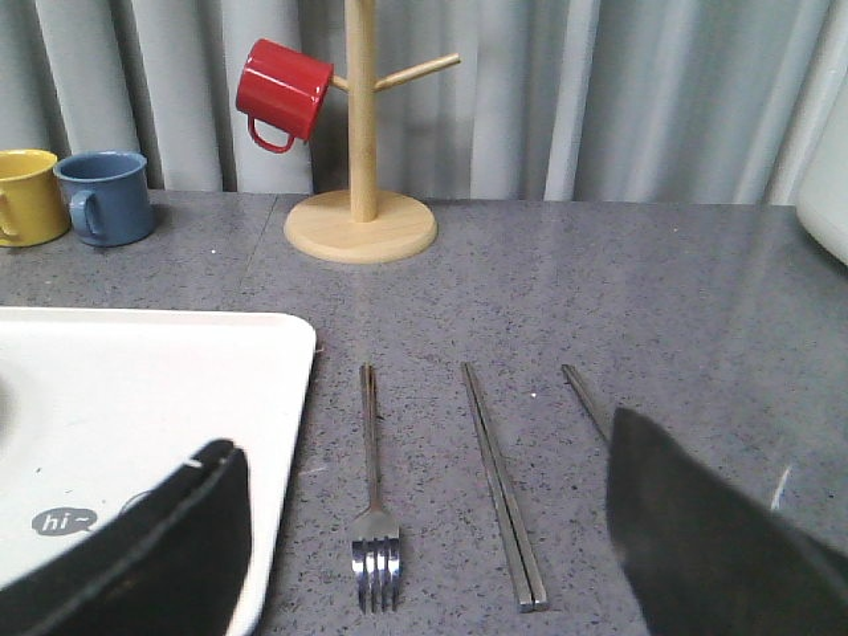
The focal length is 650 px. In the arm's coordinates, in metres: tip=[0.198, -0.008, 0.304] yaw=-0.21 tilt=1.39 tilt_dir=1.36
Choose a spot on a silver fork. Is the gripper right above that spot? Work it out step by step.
Silver fork: pixel (375, 530)
Going straight down, the gripper lands: below the picture
Offset right in the picture ≈ -0.031 m
Offset up in the picture ≈ 0.151 m
Picture right, in the arm's axes = (cos(yaw), sin(yaw)) = (cos(-0.21), sin(-0.21)) = (0.978, -0.208)
Picture up, in the arm's axes = (-sin(yaw), cos(yaw)) = (0.208, 0.978)
Move = offset right · picture right + offset up · picture up = -0.031 · (0.978, -0.208) + 0.151 · (0.208, 0.978) = (0.001, 0.154) m
New position = tip + move = (0.198, -0.008) + (0.001, 0.154) = (0.199, 0.146) m
Length of the move = √(0.001² + 0.154²) = 0.154 m
Lined up (within 0.02 m)? 0.154 ≥ 0.02, so no
